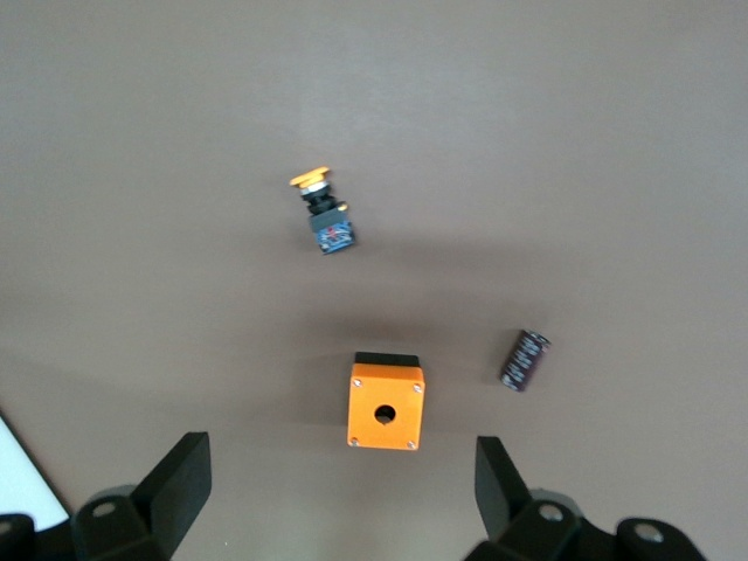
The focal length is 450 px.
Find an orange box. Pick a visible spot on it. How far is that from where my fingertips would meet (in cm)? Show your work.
Where the fingertips would meet: pixel (347, 447), depth ≈ 16.4 cm
Orange box: pixel (388, 386), depth ≈ 44.6 cm
Ahead = object depth - fingertip depth = 44.6 - 16.4 = 28.2 cm
Right of the fingertips ≈ 2.2 cm
Down from the fingertips ≈ 4.3 cm
Straight-line distance = √(ahead² + right² + down²) = √(28.2² + 2.2² + 4.3²) = 28.6 cm
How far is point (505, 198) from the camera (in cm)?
45.6
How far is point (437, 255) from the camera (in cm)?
47.2
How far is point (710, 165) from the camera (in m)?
0.45
